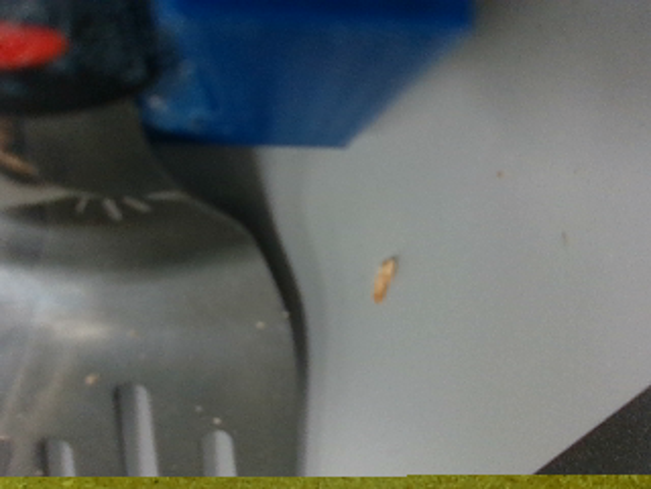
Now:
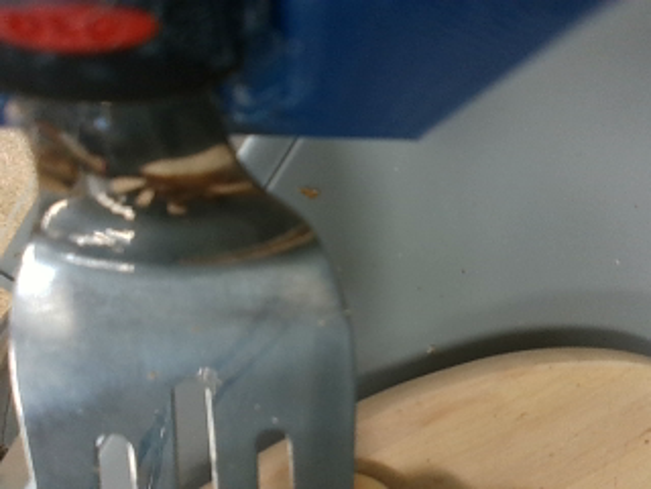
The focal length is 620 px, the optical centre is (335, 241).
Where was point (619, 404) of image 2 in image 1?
out of view
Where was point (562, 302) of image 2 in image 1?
out of view
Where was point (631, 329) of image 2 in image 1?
out of view
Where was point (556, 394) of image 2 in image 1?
out of view
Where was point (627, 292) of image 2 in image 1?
out of view
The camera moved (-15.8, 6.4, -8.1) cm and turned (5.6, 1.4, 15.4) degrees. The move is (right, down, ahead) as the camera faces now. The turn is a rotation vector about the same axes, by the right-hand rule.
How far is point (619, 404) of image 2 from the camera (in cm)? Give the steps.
In image 1: out of view, so can't triangulate
Depth by eye ≈ 14.1 cm
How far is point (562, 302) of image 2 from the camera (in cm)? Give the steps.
In image 1: out of view, so can't triangulate
Depth by eye ≈ 15.4 cm
